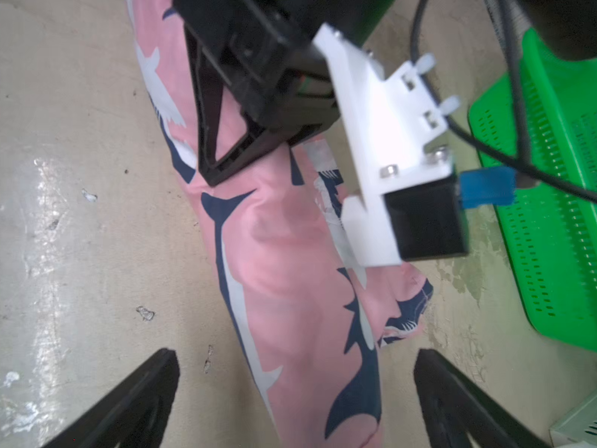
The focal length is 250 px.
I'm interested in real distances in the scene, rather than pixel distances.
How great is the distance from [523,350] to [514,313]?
0.040 metres

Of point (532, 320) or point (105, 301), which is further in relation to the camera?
point (532, 320)

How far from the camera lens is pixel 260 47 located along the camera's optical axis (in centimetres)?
8.0

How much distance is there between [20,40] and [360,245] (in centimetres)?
25.4

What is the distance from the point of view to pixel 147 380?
7.8 centimetres

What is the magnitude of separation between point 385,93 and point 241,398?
0.193m

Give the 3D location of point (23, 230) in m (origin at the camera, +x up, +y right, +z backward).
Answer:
(-0.004, -0.163, -0.149)

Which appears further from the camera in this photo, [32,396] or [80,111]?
[80,111]

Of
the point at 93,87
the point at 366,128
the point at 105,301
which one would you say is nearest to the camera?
the point at 366,128

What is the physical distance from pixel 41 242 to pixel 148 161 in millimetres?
77

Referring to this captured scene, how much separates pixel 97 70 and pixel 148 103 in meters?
0.038

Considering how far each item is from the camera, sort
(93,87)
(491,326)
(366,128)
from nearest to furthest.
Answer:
1. (366,128)
2. (93,87)
3. (491,326)

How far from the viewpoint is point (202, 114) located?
13.3 cm

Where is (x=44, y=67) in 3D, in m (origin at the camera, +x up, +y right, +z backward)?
(0.100, -0.173, -0.171)

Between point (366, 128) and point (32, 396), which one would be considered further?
point (32, 396)

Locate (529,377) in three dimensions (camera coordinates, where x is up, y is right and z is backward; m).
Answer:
(-0.170, 0.273, -0.300)

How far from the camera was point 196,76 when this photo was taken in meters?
0.120

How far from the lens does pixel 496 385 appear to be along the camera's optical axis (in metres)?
0.276

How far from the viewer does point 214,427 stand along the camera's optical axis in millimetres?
167

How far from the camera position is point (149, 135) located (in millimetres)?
188

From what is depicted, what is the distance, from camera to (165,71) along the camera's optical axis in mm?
143

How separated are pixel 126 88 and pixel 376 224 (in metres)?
0.206

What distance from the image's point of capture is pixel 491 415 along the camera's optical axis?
6.4cm
